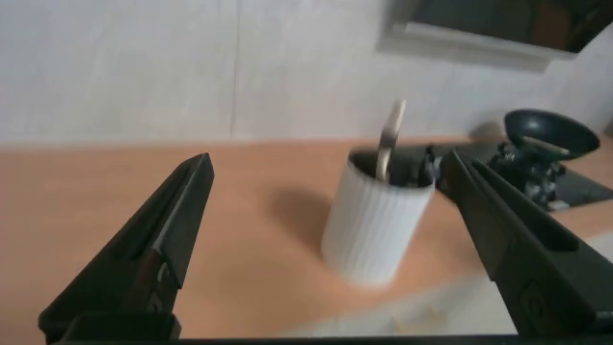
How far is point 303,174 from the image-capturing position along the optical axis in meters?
0.799

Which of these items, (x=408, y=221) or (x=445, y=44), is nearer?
(x=408, y=221)

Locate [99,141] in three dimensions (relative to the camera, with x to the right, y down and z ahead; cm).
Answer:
(-48.4, -7.3, 73.6)

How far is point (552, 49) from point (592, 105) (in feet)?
2.635

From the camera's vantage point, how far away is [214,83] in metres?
0.821

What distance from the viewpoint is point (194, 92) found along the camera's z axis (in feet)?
2.670

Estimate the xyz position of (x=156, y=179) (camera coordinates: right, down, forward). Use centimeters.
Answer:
(-31.0, 1.5, 65.2)

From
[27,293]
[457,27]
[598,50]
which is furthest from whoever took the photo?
[598,50]

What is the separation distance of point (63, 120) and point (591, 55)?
1936 mm

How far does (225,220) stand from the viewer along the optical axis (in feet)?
1.952

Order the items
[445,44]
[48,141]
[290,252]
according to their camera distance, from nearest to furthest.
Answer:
1. [290,252]
2. [48,141]
3. [445,44]

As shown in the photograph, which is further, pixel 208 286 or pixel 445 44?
pixel 445 44

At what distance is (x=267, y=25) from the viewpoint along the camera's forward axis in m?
0.793

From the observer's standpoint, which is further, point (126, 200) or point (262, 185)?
point (262, 185)

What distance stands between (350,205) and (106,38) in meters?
0.631

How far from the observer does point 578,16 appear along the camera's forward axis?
100.8 cm

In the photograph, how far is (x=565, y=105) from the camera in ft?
4.986

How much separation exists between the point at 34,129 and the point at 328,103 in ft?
2.465

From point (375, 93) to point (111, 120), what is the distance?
768mm

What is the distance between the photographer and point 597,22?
105.9cm

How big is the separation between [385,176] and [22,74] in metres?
0.759

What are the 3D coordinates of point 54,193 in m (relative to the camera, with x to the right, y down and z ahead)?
(-0.450, 0.037, 0.559)

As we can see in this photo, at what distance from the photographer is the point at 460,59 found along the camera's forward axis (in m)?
1.104
